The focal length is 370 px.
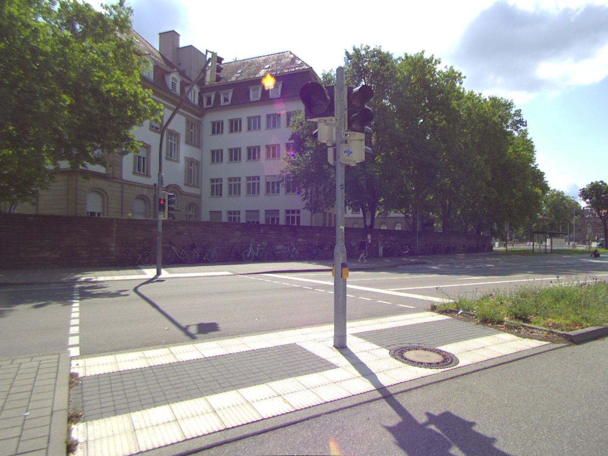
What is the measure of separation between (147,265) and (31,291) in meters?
7.54

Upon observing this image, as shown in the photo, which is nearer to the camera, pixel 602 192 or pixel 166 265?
pixel 166 265

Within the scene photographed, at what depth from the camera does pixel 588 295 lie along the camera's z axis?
702 cm

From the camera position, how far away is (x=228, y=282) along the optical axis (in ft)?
38.2

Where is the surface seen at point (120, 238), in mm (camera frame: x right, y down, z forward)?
(-9019, 475, 18406)

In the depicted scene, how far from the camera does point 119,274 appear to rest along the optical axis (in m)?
14.8

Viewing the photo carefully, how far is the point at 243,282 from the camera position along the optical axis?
11892mm

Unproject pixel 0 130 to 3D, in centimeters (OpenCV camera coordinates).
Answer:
(-1037, -320, 1282)

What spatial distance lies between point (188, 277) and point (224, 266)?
14.3 feet

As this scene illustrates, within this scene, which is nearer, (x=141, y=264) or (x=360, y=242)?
(x=141, y=264)

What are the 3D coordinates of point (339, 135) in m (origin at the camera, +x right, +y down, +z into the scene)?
(0.45, -1.13, 4.77)

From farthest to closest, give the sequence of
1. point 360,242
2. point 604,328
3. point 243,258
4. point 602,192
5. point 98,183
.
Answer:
1. point 602,192
2. point 98,183
3. point 360,242
4. point 243,258
5. point 604,328

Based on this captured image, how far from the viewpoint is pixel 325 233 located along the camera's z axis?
27.4 metres

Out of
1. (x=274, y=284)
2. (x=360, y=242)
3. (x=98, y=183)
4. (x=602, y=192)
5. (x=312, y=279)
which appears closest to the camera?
(x=274, y=284)

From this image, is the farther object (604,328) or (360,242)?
(360,242)

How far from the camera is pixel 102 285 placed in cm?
1133

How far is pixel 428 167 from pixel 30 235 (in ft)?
76.7

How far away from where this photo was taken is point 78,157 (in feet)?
50.7

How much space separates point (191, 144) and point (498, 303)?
130 ft

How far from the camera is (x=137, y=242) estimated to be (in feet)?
62.1

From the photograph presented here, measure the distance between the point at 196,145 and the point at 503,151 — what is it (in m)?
30.8

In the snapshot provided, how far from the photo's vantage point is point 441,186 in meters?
39.1

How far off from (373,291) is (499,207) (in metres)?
37.0
